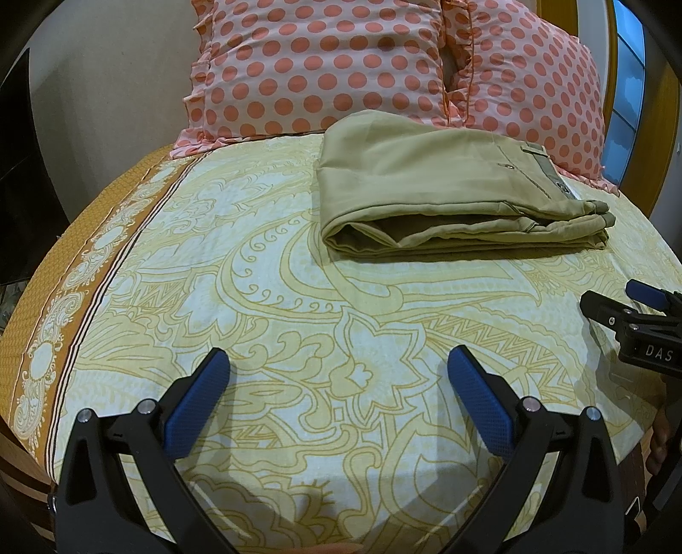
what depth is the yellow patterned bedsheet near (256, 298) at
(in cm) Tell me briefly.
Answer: The camera is separated from the yellow patterned bedsheet near (256, 298) by 13.3 cm.
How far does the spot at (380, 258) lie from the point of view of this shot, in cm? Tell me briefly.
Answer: Looking through the camera, the spot at (380, 258) is about 15.4 cm away.
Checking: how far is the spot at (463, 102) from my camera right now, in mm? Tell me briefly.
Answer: From the lens, the spot at (463, 102) is about 362 mm away.
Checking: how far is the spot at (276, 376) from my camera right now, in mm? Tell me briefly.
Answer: The estimated depth of the spot at (276, 376) from the camera is 104 mm.
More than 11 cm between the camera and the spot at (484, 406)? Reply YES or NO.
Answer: NO
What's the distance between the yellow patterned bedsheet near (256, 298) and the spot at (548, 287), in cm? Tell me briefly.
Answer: distance from the yellow patterned bedsheet near (256, 298) to the spot at (548, 287) is roughly 18.8 cm
